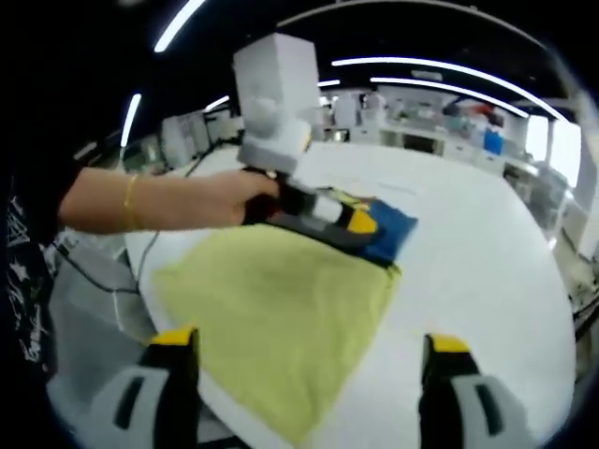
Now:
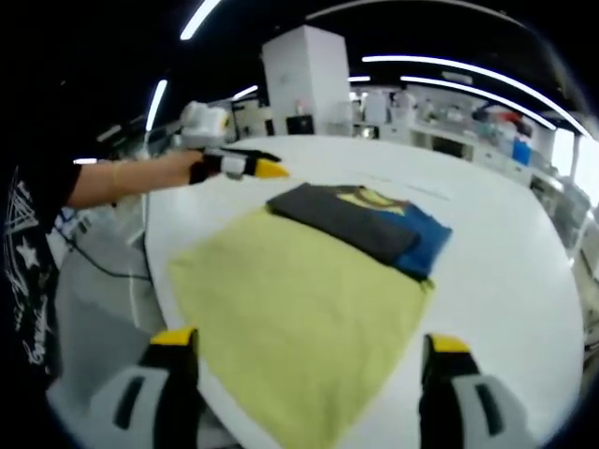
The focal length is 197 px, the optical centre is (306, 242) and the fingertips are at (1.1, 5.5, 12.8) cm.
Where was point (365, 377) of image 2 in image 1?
[342, 358]
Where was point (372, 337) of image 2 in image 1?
[345, 321]
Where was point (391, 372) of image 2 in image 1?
[366, 352]
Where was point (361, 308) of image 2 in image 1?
[333, 296]
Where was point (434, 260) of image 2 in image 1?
[400, 248]
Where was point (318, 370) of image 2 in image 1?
[298, 356]
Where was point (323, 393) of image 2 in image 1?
[305, 377]
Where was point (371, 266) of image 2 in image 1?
[340, 258]
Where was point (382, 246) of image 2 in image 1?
[349, 240]
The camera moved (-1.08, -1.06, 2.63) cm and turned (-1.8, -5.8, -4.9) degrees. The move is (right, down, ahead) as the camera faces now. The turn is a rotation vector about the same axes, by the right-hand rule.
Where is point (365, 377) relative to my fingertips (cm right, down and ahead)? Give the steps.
In image 1: (342, 358)
Lens distortion: too large to triangulate
Estimated depth ≈ 14.4 cm
Right of the camera ≈ 5.4 cm
Down from the camera ≈ 12.4 cm
From the fingertips = (right, down, depth) − fingertips = (5.4, 12.4, 14.4) − (1.1, 5.5, 12.8) = (4.3, 6.9, 1.6) cm
Would the fingertips close on that exact spot? no
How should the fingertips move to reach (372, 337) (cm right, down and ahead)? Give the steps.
In image 1: (345, 321)
Lens distortion: too large to triangulate
Estimated depth ≈ 17.6 cm
Right of the camera ≈ 6.7 cm
Down from the camera ≈ 9.7 cm
From the fingertips = (right, down, depth) − fingertips = (6.7, 9.7, 17.6) − (1.1, 5.5, 12.8) = (5.6, 4.2, 4.8) cm
Would the fingertips close on that exact spot? no
